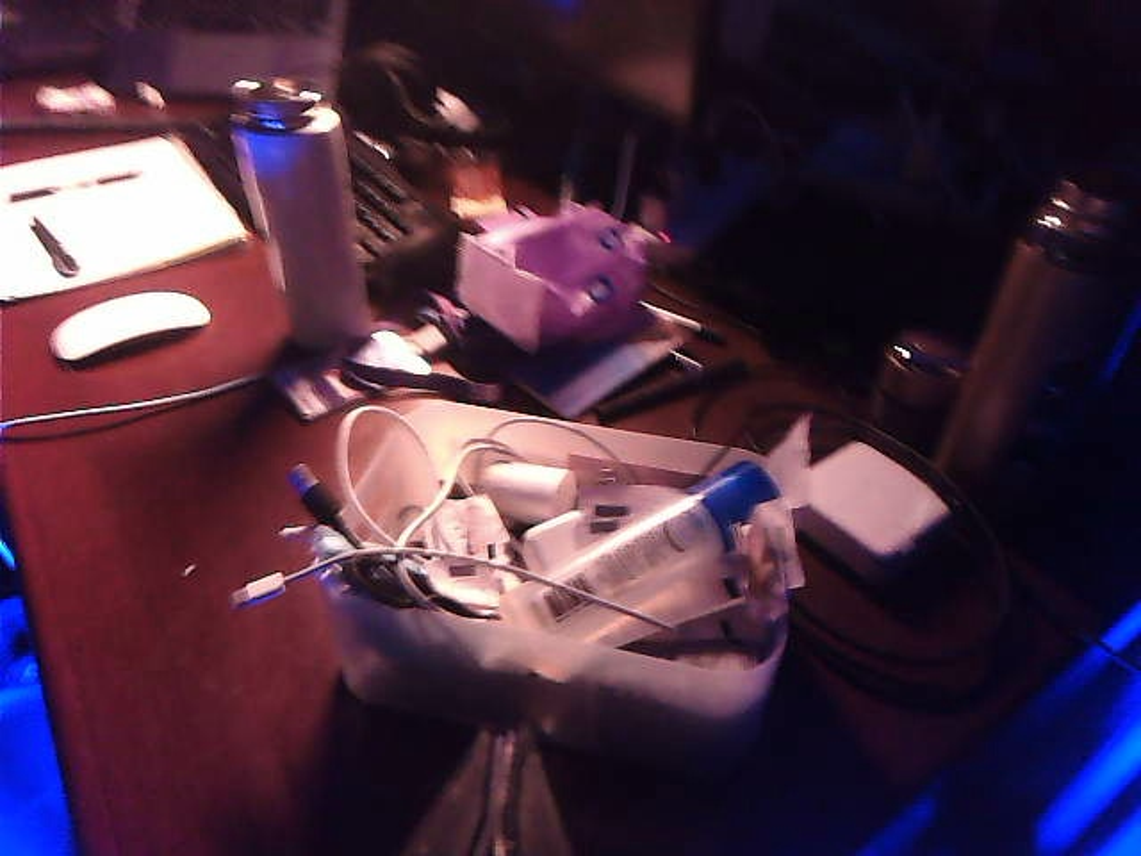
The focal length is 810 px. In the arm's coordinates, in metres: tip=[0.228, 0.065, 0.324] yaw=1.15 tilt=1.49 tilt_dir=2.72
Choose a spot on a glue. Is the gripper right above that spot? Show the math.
Glue: at (651, 537)
Where the gripper would land: below the picture
Offset right in the picture ≈ 0.044 m
Offset up in the picture ≈ 0.231 m
Picture right, in the arm's axes = (cos(yaw), sin(yaw)) = (cos(1.15), sin(1.15)) = (0.408, 0.913)
Picture up, in the arm's axes = (-sin(yaw), cos(yaw)) = (-0.913, 0.408)
Move = offset right · picture right + offset up · picture up = 0.044 · (0.408, 0.913) + 0.231 · (-0.913, 0.408) = (-0.193, 0.134) m
Target = tip + move = (0.228, 0.065) + (-0.193, 0.134) = (0.035, 0.199) m
Distance to move = √((-0.193)² + 0.134²) = 0.235 m
Lined up (within 0.02 m)? 0.235 ≥ 0.02, so no
